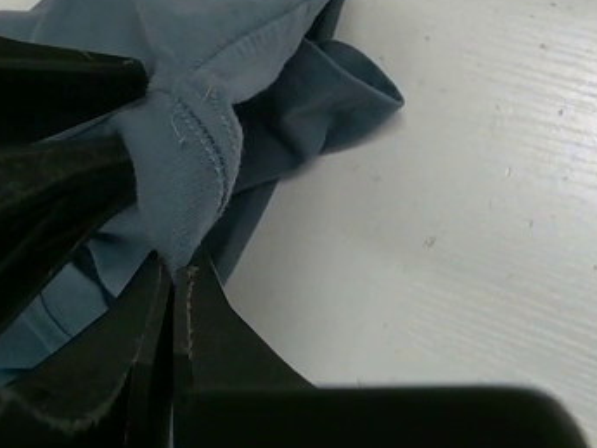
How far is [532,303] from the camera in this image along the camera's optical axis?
279mm

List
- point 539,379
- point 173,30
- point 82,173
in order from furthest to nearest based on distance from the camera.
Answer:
point 539,379 → point 173,30 → point 82,173

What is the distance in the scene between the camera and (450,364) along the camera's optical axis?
0.286 metres

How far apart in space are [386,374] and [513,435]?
264 mm

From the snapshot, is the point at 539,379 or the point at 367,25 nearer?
the point at 539,379

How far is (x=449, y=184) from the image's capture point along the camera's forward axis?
0.292m

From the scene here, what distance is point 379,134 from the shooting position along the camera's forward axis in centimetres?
30.2

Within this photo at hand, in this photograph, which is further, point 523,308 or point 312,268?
point 312,268

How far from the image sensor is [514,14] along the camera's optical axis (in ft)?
0.951

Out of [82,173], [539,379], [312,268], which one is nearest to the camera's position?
[82,173]

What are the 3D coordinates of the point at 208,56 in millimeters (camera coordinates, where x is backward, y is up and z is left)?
(-171, 43, 23)

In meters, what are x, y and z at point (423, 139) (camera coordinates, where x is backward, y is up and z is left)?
(-0.297, 0.036, -0.052)

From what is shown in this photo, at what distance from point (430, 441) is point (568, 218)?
0.263m

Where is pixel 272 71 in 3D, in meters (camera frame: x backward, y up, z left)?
(-0.199, 0.045, 0.008)

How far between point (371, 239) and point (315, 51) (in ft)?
0.272

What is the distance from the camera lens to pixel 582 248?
27.6 centimetres

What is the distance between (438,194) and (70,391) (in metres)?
0.238

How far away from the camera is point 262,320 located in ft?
1.017

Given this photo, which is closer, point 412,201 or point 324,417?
point 324,417

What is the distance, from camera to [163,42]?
0.560ft

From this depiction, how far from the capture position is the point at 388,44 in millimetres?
304

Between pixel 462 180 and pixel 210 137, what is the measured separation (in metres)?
0.169

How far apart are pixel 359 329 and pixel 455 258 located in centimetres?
4.9
